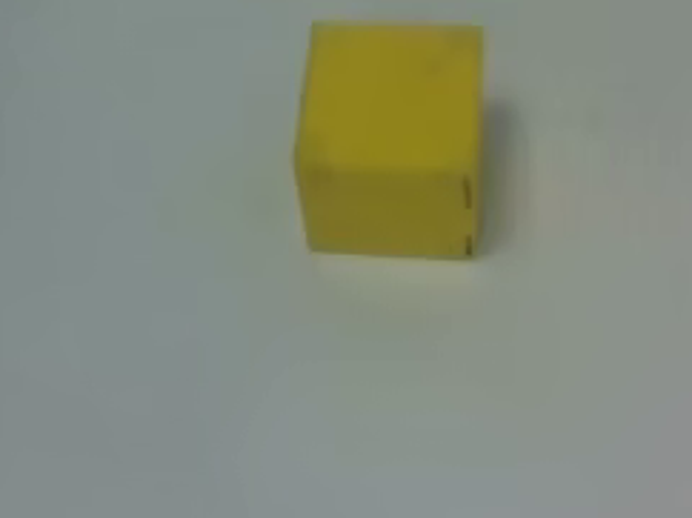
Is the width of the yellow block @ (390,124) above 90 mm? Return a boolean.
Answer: false
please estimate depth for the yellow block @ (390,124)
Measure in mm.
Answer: It's about 381 mm away.
